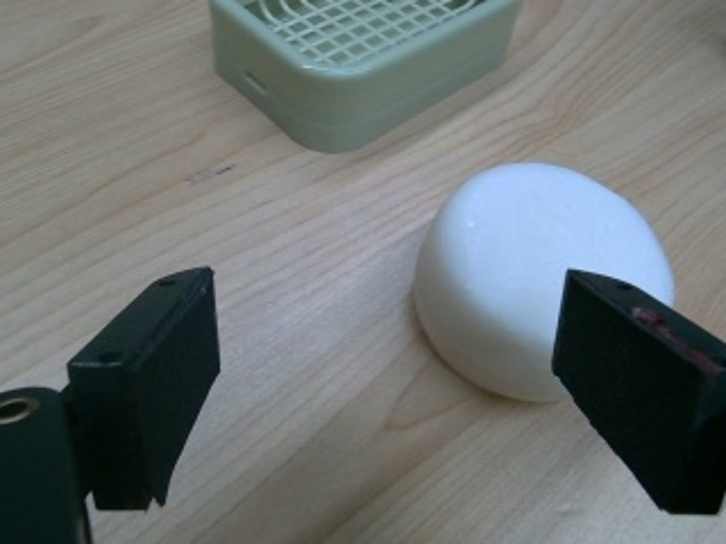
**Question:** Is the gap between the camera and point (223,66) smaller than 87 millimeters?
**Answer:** No

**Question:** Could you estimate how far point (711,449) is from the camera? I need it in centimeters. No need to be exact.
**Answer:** 7 centimeters

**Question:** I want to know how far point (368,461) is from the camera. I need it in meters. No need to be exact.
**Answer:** 0.13 meters

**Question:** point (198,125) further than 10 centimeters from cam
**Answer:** Yes

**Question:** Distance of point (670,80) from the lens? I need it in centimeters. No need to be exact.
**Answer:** 24 centimeters

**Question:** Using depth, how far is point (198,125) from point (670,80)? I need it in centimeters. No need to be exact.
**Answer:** 22 centimeters

